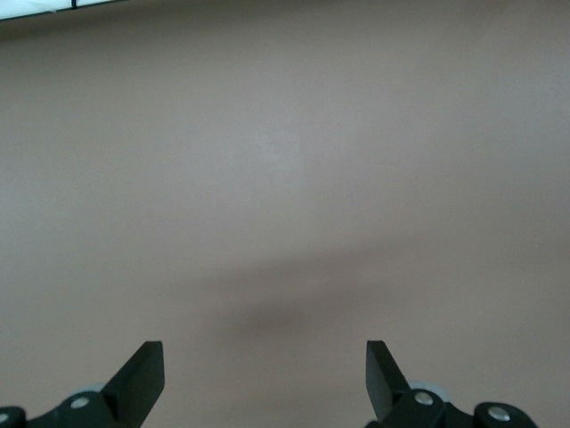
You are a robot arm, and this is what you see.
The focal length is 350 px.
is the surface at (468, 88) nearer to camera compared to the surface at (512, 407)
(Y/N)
N
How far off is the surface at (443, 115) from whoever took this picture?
It's roughly 21.2 in from the lens.
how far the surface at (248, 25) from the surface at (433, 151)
13.7 in
